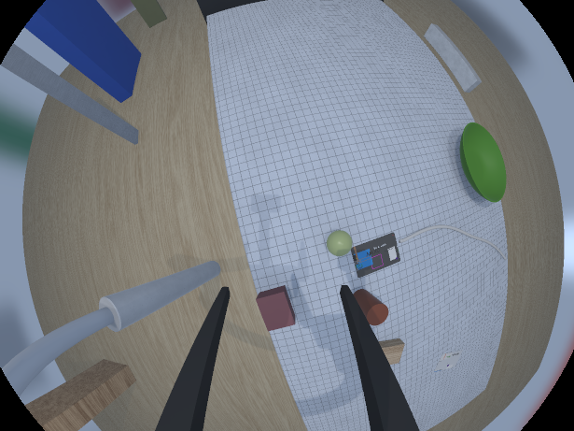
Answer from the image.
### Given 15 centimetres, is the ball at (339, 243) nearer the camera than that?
No

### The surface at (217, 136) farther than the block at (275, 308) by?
78.6 centimetres

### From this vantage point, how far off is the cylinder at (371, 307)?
23.0 centimetres

